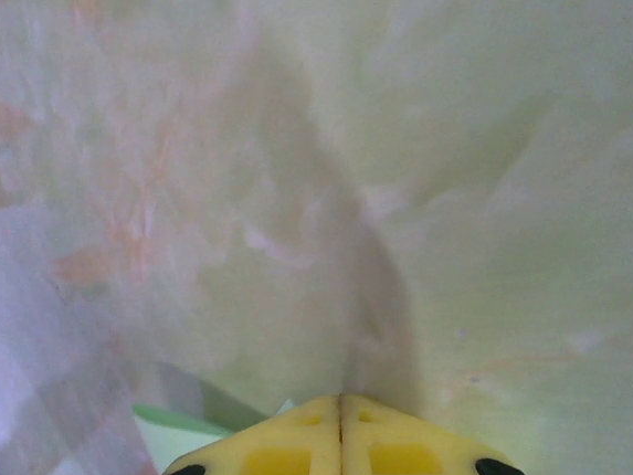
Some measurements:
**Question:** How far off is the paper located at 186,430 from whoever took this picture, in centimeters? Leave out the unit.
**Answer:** 14.2

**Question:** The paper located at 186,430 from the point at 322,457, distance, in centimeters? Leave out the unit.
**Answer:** 9.4

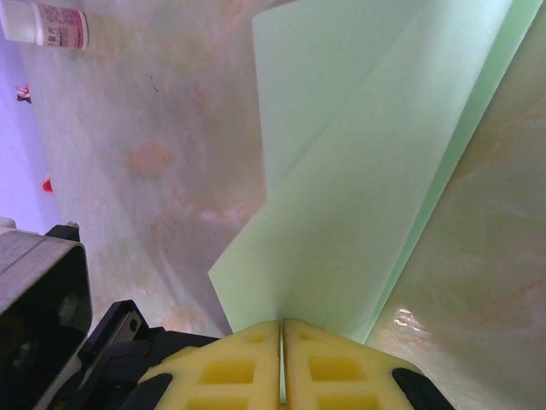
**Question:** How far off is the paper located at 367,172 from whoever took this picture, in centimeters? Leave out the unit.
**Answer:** 9.1

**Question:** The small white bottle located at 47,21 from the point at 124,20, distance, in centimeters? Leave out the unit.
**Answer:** 8.4

